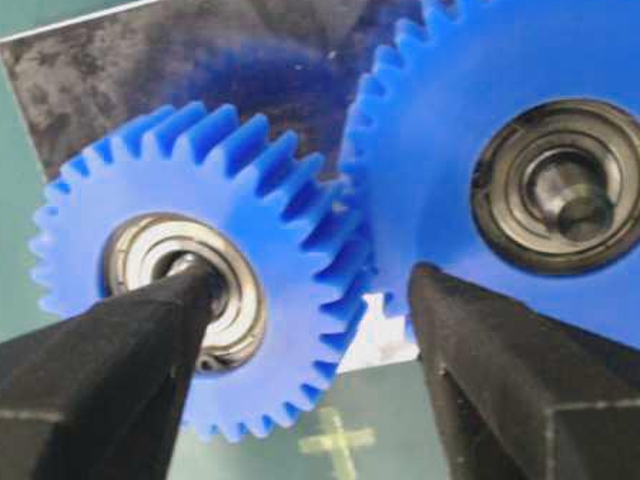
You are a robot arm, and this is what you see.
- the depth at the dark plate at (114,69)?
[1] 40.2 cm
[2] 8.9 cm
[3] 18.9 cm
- 3
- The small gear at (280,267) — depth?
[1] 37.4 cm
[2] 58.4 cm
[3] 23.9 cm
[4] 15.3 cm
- 4
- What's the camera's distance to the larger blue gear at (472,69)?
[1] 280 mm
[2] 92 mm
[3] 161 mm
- 3
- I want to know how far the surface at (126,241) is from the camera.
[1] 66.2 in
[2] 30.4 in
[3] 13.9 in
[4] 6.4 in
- 4
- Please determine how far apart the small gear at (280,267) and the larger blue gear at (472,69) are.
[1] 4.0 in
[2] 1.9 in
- 2
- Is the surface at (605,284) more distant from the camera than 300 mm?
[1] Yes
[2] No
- 2
